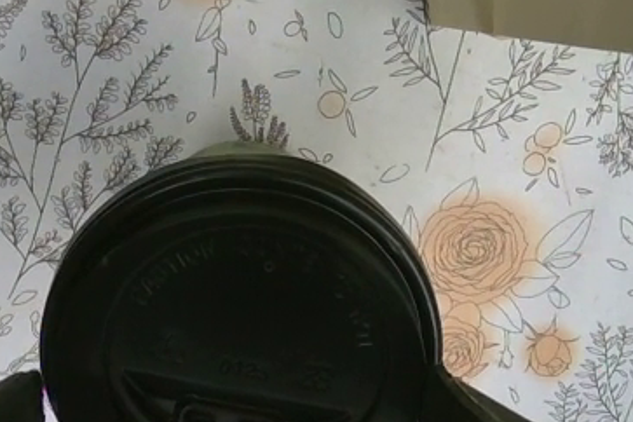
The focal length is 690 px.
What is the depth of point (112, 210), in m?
0.137
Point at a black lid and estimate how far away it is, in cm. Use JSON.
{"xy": [236, 342], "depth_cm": 14.0}
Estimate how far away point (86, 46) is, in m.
0.230
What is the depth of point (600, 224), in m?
0.251
